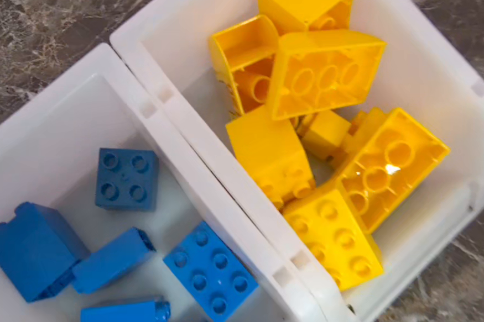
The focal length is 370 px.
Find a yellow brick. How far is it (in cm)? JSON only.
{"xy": [322, 216], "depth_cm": 18.1}
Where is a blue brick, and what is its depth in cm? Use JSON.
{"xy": [204, 265], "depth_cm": 21.0}
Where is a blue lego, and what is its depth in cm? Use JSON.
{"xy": [35, 247], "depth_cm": 19.4}
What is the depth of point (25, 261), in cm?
19.2
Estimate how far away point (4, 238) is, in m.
0.193
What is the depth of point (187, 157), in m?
0.158
